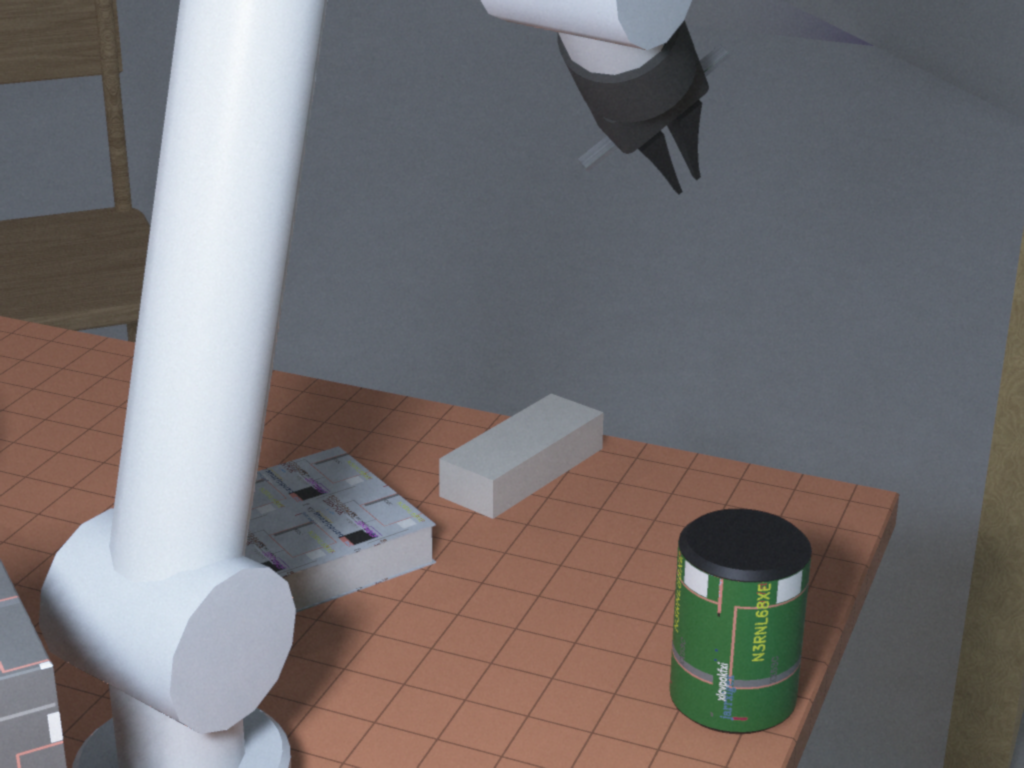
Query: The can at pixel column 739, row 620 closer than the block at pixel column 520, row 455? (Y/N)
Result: Y
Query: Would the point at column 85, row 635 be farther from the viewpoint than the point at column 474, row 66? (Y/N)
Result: N
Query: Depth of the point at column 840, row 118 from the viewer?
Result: 4.8m
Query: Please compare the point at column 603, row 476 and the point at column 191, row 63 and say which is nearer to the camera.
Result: the point at column 191, row 63
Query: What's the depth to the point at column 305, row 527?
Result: 1.1m
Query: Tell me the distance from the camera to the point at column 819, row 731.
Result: 2.4m
